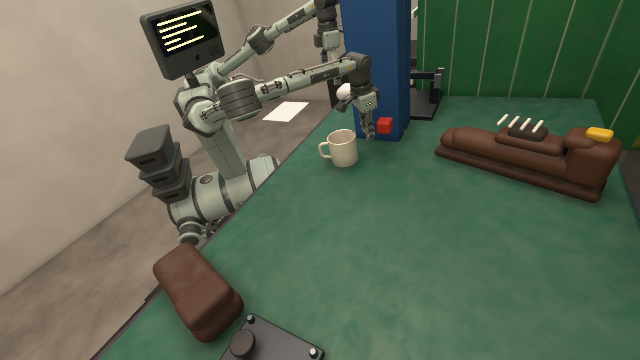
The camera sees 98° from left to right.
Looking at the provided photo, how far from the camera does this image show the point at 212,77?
1.187 meters

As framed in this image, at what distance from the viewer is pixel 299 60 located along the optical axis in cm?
315.0

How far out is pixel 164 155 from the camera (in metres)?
1.078

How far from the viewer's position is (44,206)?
195.5cm

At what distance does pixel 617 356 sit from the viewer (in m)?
0.432

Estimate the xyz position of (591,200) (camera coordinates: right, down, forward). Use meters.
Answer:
(0.627, 0.047, 0.643)

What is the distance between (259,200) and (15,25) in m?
2.106

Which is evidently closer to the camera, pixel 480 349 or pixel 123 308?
pixel 480 349

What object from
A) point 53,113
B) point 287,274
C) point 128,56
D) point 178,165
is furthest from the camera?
point 128,56

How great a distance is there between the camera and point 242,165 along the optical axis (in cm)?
122.8

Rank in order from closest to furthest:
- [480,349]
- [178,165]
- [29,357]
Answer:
[480,349] < [178,165] < [29,357]

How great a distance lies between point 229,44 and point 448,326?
3.352 m

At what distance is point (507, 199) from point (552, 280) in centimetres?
22.6

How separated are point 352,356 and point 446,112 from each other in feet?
3.095

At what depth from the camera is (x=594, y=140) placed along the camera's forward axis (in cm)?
60.2

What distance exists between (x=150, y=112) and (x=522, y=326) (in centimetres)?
284.8

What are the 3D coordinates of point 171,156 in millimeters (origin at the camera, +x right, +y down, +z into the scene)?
(-616, -97, 1155)

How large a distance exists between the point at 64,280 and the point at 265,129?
2009mm

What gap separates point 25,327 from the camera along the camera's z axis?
1.603m

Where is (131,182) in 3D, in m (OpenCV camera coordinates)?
(-1.644, 0.022, 2.429)

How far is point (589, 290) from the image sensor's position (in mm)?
511

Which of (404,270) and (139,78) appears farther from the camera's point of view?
(139,78)

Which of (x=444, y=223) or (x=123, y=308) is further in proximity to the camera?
(x=123, y=308)
